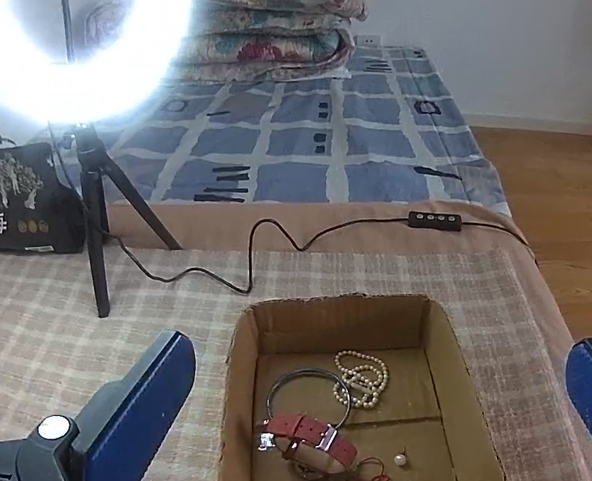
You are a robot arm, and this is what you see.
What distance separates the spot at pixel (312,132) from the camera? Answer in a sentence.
The depth of the spot at pixel (312,132) is 86.1 cm.
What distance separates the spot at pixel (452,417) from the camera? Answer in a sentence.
The depth of the spot at pixel (452,417) is 32.1 cm.
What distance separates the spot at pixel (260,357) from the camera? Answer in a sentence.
The depth of the spot at pixel (260,357) is 40.9 cm.
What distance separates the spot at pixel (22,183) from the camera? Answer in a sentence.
The depth of the spot at pixel (22,183) is 50.8 cm.
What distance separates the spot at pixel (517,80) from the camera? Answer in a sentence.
The depth of the spot at pixel (517,80) is 148.9 cm.
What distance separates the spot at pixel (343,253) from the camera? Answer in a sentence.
The depth of the spot at pixel (343,253) is 52.8 cm.
